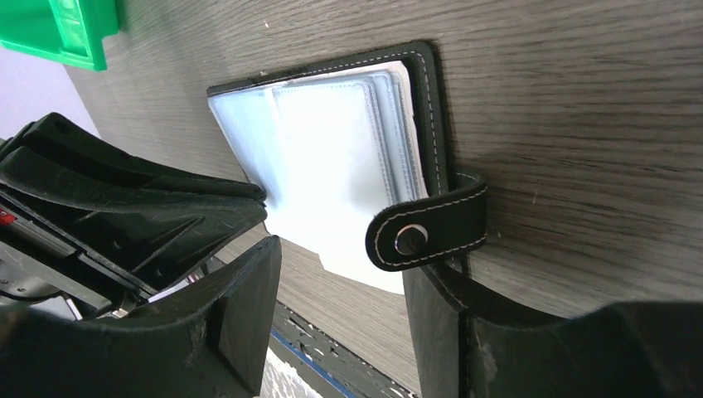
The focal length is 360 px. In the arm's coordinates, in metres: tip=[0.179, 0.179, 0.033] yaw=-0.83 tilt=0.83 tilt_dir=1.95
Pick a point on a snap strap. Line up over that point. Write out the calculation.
Snap strap: pixel (428, 230)
Going straight down, the gripper lands at: (368, 228)
Offset right in the image: about 0.044 m
Offset up in the image: about 0.039 m
Image right, in the arm's axes = (cos(yaw), sin(yaw)) = (cos(-0.83), sin(-0.83)) = (0.675, -0.738)
Image up, in the arm's axes = (-sin(yaw), cos(yaw)) = (0.738, 0.675)
Move = offset right * image right + offset up * image up = 0.044 * (0.675, -0.738) + 0.039 * (0.738, 0.675) = (0.058, -0.006) m
Target = tip + move = (0.179, 0.179) + (0.058, -0.006) = (0.237, 0.173) m
Distance to move = sqrt(0.058^2 + (-0.006)^2) = 0.058 m
Lined up already (within 0.02 m)? 0.058 >= 0.02, so no
